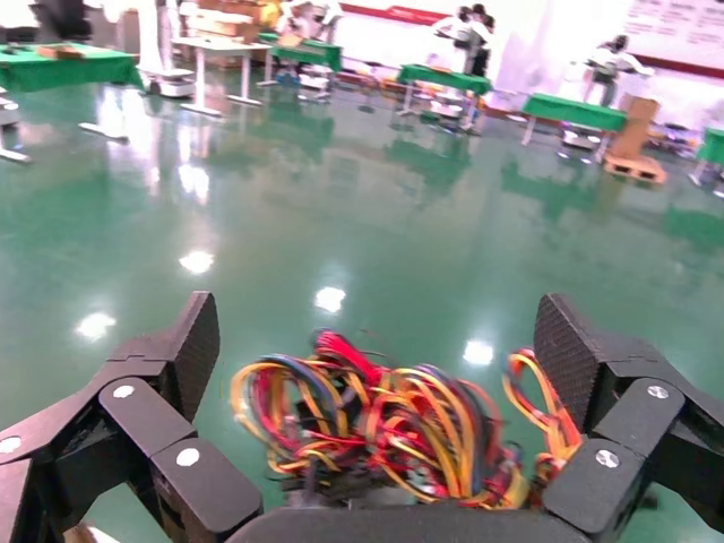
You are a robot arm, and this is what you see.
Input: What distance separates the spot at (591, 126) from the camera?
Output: About 621 cm
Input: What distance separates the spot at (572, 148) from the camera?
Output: About 641 cm
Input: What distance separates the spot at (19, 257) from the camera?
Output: About 223 cm
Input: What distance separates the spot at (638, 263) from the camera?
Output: About 357 cm
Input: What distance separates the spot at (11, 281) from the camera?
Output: About 206 cm
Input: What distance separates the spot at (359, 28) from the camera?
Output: About 733 cm
